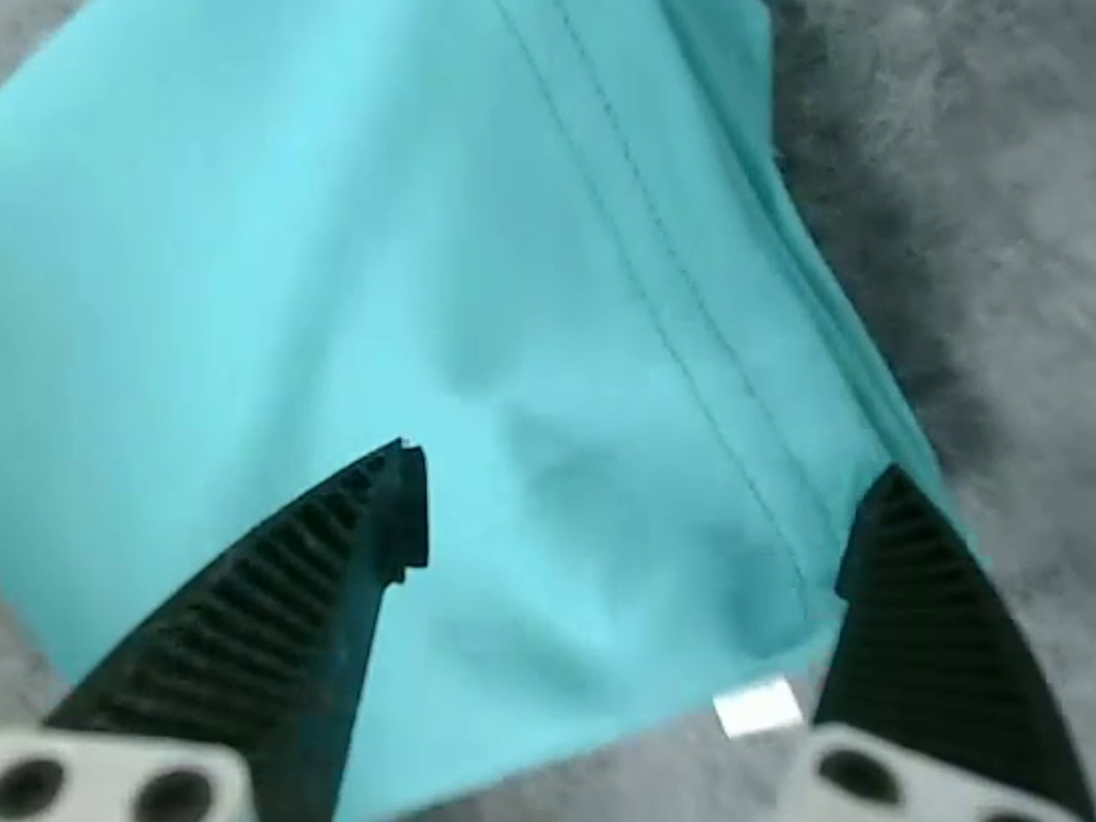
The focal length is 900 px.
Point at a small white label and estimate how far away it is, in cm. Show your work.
Pixel: (757, 707)
Opposite edges: (719, 720), (797, 699)
Apparent size = √((797 − 719)² + (720 − 699)²) = 81 px
Real size ≈ 1.5 cm
Distance = focal length × real size / apparent size = 900 × 1.5 / 81 = 16.7 cm
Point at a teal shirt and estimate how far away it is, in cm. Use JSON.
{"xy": [354, 245], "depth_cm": 15.0}
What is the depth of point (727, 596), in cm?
15.3
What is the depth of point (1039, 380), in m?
0.14
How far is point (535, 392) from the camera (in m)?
0.15
